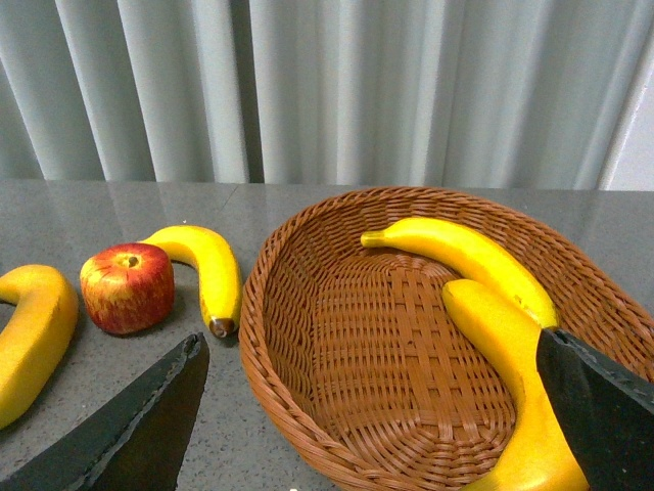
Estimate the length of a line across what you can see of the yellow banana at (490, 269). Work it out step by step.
Physical size ≈ 15.9 cm
Edges: (390, 225), (549, 296)
Size in pixels = √((549 − 390)² + (296 − 225)²) = 174 px
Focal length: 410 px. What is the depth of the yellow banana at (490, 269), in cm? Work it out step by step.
Distance = focal length × physical size ÷ size in pixels = 410 × 15.9 ÷ 174 = 37.5 cm
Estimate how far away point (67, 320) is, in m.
0.32
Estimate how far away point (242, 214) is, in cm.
54.0
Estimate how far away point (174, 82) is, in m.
0.60
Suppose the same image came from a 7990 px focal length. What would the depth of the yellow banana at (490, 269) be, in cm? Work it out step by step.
Distance = focal length × physical size ÷ size in pixels = 7990 × 15.9 ÷ 174 = 730.1 cm
